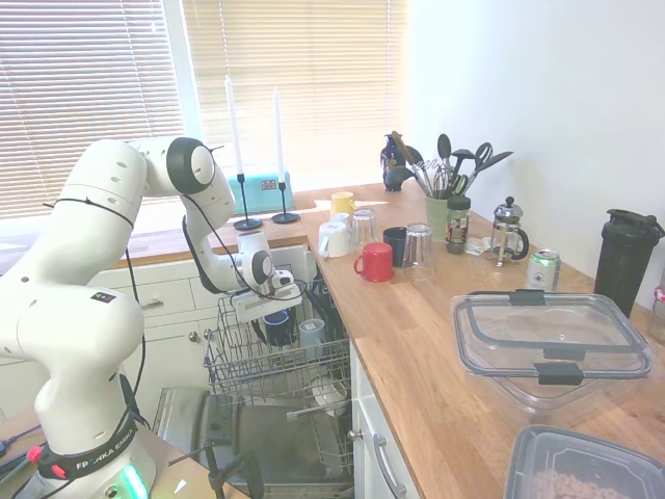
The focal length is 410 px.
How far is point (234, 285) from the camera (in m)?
1.058
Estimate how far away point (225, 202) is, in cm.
88.9
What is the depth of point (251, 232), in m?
1.121
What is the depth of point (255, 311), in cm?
119.0
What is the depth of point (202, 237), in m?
0.954
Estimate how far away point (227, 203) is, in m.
0.892
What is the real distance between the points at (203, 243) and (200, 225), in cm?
8.5
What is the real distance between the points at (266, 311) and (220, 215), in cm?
40.1
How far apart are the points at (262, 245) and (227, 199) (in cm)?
26.1
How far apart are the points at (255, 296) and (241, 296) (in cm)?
3.8
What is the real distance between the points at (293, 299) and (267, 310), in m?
0.082
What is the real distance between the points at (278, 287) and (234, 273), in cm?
17.9
